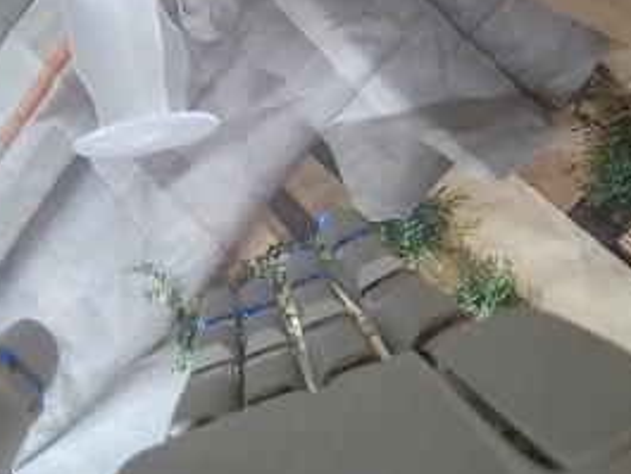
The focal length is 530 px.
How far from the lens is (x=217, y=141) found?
68.2 cm

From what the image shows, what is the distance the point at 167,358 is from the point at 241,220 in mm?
180

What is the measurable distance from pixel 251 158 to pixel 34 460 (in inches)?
18.77

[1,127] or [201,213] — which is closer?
[201,213]

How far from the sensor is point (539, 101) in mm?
551

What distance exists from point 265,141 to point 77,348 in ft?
1.218

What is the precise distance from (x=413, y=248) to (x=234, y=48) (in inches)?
13.58

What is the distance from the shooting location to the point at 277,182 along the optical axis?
0.660 meters

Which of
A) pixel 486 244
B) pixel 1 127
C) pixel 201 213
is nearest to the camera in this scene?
pixel 486 244

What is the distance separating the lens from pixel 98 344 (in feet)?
2.288

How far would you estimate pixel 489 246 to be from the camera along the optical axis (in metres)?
0.518

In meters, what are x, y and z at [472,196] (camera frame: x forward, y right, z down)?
(0.532, 0.145, -0.034)

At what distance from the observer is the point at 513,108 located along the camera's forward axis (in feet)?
1.827

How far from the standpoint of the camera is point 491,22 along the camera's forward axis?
1.954 ft

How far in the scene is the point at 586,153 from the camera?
51.1cm

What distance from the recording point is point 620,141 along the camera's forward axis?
0.508 m

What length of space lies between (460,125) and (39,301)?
23.71 inches

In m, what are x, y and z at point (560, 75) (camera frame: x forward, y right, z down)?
(0.554, 0.232, -0.142)

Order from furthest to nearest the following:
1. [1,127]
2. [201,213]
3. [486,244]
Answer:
[1,127] → [201,213] → [486,244]

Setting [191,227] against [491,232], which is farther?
[191,227]

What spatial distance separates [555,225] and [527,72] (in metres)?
0.155

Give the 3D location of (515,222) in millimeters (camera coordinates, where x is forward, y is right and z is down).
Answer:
(515, 179, -11)
